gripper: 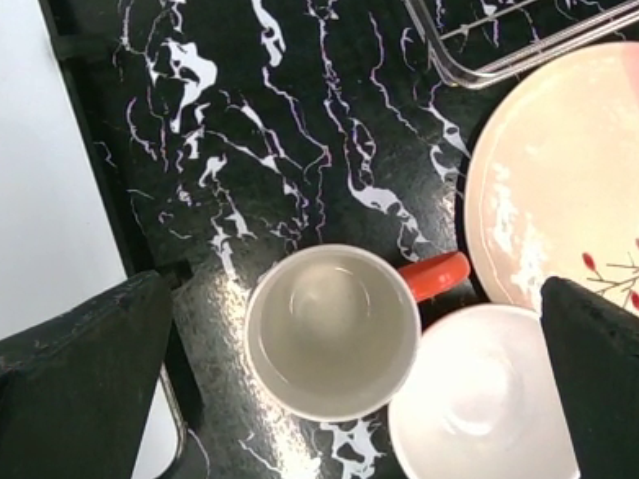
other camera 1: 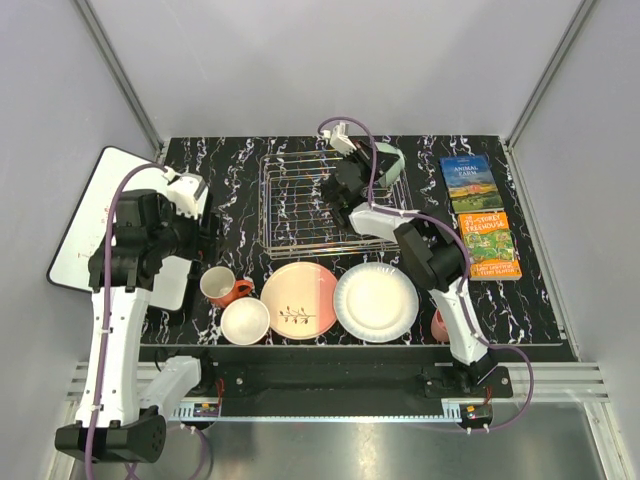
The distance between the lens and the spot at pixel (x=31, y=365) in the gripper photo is 91 millimetres.
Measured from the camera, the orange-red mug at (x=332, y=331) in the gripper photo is 323 millimetres away.
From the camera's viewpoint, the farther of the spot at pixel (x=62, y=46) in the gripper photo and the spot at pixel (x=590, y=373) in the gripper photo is the spot at pixel (x=62, y=46) in the gripper photo.
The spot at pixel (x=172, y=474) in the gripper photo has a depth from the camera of 364 millimetres.
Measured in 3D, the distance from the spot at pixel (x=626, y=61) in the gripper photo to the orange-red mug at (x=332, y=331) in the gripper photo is 253 millimetres.
